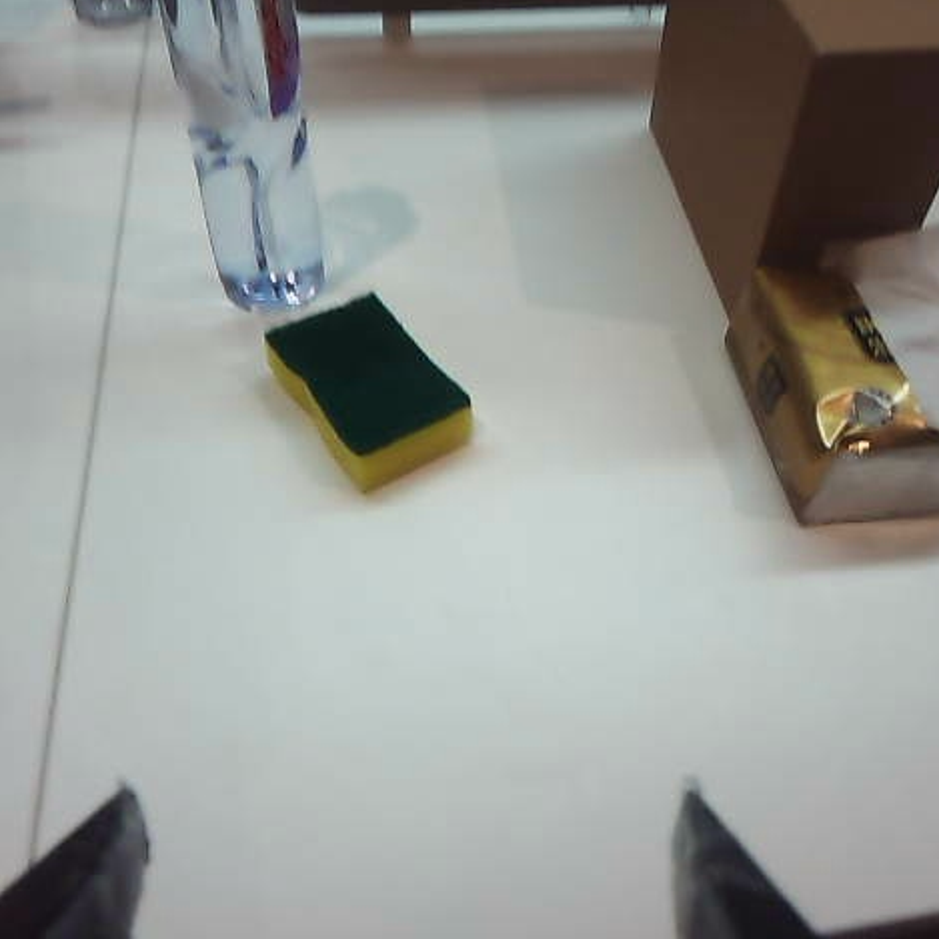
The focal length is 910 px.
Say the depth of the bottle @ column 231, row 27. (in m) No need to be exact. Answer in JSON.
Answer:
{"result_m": 0.42}
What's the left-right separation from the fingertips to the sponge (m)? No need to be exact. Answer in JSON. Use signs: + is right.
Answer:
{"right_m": -0.05}
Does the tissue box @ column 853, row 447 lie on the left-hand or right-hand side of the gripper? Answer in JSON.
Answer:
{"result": "right"}
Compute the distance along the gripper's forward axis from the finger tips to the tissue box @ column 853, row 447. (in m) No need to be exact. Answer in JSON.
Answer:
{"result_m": 0.31}
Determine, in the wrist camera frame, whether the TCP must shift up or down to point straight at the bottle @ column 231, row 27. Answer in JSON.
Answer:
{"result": "up"}
